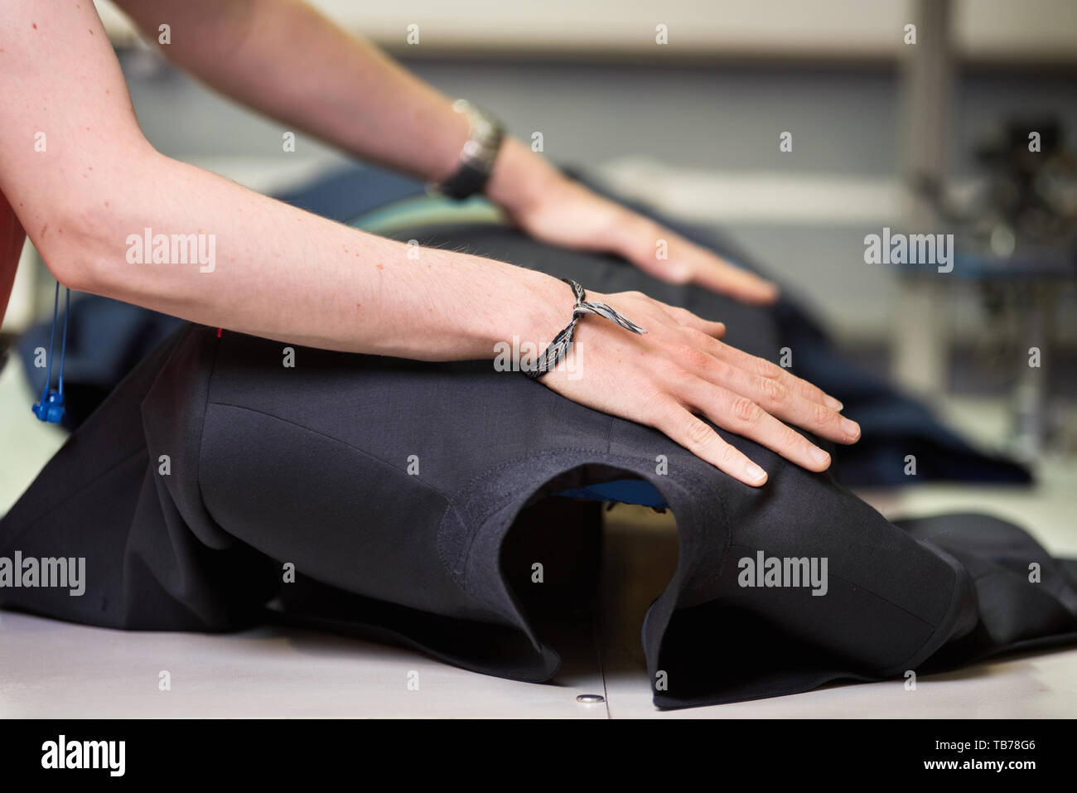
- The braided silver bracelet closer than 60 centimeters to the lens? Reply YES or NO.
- NO
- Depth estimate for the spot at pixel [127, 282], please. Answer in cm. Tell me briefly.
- About 95.2 centimeters.
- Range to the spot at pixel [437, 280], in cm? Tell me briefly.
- I'd say 99.6 centimeters.
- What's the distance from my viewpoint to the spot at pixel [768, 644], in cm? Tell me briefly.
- Maybe 104.4 centimeters.
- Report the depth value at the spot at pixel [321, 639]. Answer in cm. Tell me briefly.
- Looks like 112.6 centimeters.
